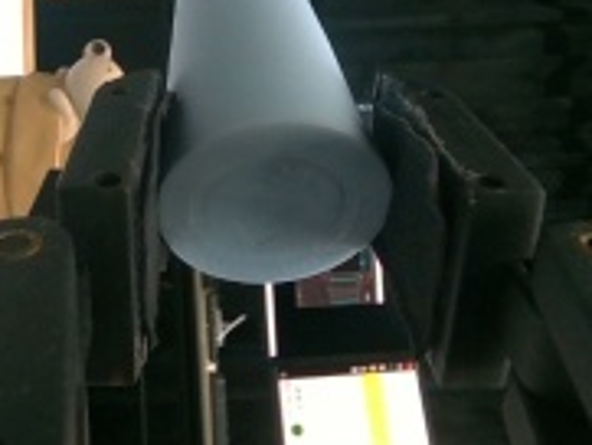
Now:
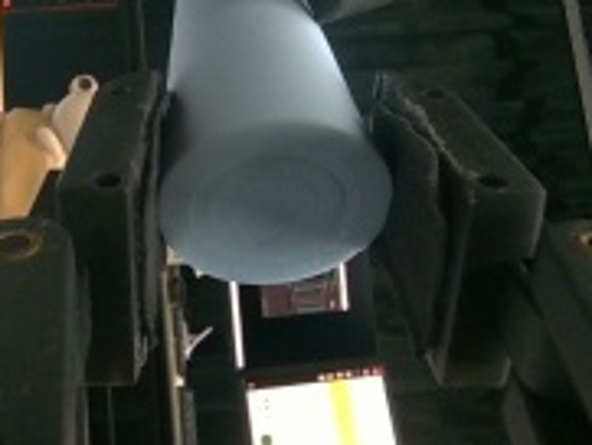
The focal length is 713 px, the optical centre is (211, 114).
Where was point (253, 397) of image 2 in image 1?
[285, 387]
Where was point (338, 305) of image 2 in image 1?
[373, 298]
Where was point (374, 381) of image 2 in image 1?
[408, 375]
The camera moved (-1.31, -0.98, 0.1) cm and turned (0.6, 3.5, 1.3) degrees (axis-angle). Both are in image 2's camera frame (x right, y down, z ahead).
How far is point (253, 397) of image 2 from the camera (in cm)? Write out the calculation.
In image 1: (285, 387)
Lens distortion: small
Corrected for the turn = (285, 387) rotated by (-0.6, -3.5, -1.3) degrees = (248, 393)
Parallax in x = 248 − 253 = -5 px, too small to triangulate
Depth ≈ 165.3 cm
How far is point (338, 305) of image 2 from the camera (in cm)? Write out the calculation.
In image 1: (373, 298)
Lens distortion: small
Corrected for the turn = (373, 298) rotated by (-0.6, -3.5, -1.3) degrees = (332, 301)
Parallax in x = 332 − 338 = -6 px, too small to triangulate
Depth ≈ 173.4 cm
